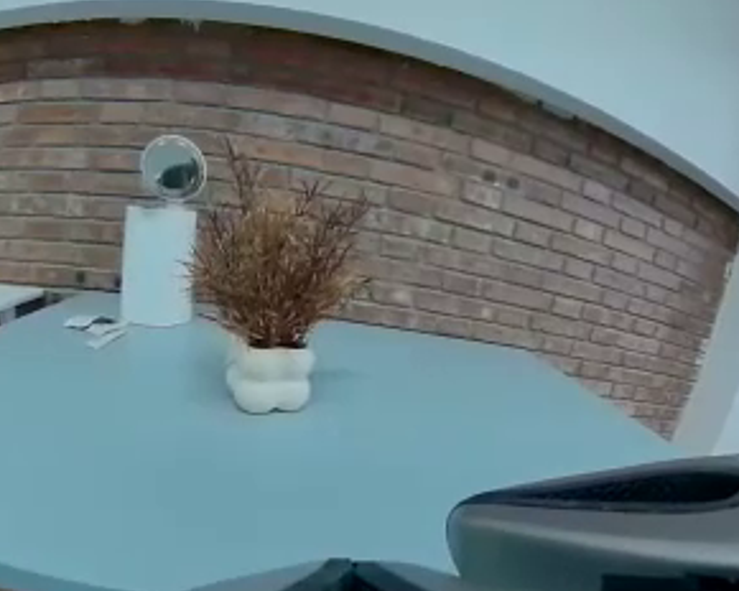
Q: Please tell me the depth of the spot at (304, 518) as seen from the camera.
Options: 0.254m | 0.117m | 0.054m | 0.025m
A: 0.254m
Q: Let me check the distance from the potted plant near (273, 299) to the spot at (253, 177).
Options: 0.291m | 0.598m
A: 0.598m
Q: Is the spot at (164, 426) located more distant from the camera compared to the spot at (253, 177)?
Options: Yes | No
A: No
